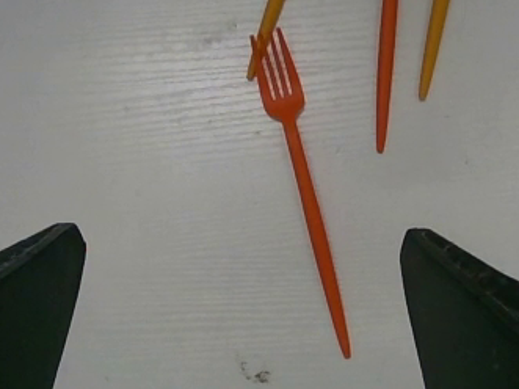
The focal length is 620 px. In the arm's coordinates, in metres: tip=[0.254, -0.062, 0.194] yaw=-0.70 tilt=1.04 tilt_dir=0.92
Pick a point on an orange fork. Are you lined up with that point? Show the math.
Orange fork: pixel (281, 93)
Going straight down, the gripper lands at: (281, 254)
Offset right in the image ≈ 0.001 m
Offset up in the image ≈ 0.086 m
Image right, in the arm's axes = (cos(yaw), sin(yaw)) = (cos(-0.70), sin(-0.70)) = (0.765, -0.644)
Image up, in the arm's axes = (-sin(yaw), cos(yaw)) = (0.644, 0.765)
Move = offset right · image right + offset up · image up = 0.001 · (0.765, -0.644) + 0.086 · (0.644, 0.765) = (0.056, 0.065) m
Goal = tip + move = (0.254, -0.062) + (0.056, 0.065) = (0.310, 0.003) m
Length of the move = √(0.056² + 0.065²) = 0.086 m
Lined up (within 0.02 m)? 0.086 ≥ 0.02, so no
